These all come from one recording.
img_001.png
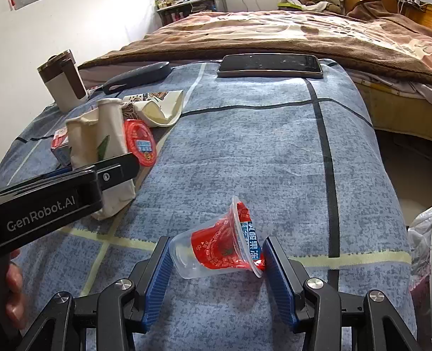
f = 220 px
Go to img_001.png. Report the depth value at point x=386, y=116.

Close to 52.5 centimetres.

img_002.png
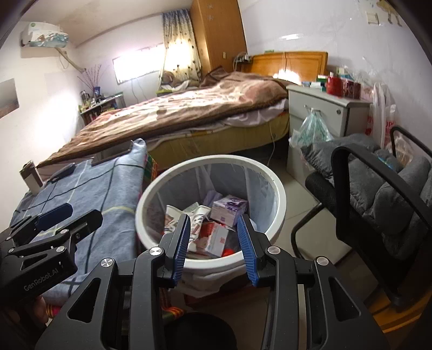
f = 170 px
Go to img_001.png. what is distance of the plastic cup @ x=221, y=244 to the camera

I'd estimate 10.2 centimetres.

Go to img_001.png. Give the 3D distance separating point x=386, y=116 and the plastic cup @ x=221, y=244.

I'd say 72.1 centimetres.

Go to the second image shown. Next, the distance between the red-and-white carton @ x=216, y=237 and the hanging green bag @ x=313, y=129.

My estimate is 66.3 centimetres.

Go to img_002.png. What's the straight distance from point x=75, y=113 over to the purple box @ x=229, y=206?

Somewhere around 282.5 centimetres.

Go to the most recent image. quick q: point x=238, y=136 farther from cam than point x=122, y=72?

Nope.

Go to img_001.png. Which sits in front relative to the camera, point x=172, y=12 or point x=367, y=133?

Point x=367, y=133, I think.

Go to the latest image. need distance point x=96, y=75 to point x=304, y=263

About 335.7 centimetres.

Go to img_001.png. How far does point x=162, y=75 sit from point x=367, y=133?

Around 32.0 centimetres.

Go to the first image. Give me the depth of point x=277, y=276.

It's roughly 8.4 centimetres from the lens.

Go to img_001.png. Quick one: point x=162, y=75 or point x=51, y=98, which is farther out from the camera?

It's point x=51, y=98.

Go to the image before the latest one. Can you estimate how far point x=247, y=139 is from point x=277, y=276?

~13.0 centimetres

